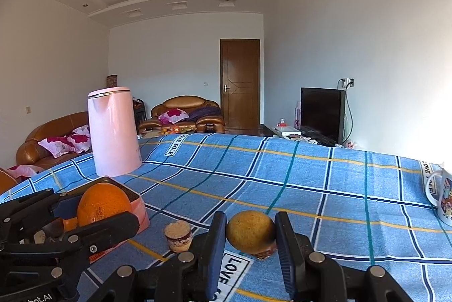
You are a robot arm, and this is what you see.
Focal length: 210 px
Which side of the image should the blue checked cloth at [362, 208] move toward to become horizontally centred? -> Left
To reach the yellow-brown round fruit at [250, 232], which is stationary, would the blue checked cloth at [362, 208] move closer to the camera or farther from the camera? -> Closer
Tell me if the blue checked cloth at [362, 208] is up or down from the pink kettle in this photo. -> Down
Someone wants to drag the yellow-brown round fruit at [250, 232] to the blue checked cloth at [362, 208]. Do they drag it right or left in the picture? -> Right
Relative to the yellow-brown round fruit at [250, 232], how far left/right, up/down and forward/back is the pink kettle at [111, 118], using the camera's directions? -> Left 32.6 centimeters / up 14.6 centimeters / forward 29.2 centimeters
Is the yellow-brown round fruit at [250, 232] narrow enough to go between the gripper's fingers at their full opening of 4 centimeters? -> Yes
